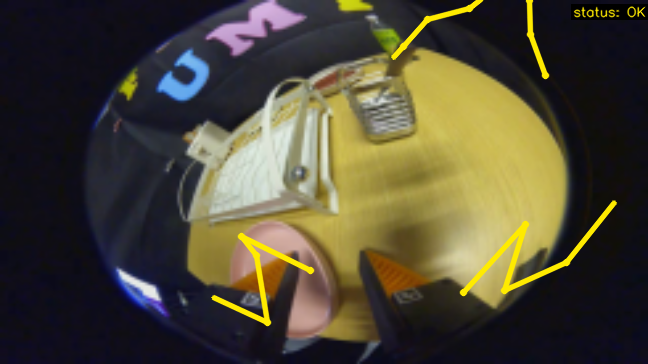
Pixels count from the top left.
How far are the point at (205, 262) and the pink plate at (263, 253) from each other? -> 35.1 centimeters
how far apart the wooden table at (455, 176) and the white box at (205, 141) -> 66.6 centimeters
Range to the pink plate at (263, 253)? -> 22.7 centimeters
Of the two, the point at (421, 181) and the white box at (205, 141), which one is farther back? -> the white box at (205, 141)
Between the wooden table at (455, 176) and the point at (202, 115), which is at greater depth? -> the point at (202, 115)
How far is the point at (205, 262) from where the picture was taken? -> 36.2 centimeters
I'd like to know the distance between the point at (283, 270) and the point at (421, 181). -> 16.8 centimeters
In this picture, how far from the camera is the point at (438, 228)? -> 13.2 centimeters
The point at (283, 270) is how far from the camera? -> 11.1 centimeters
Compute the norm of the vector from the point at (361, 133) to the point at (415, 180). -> 12.5 centimeters
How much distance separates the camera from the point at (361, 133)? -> 24.1 centimeters
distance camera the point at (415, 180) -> 16.6 centimeters
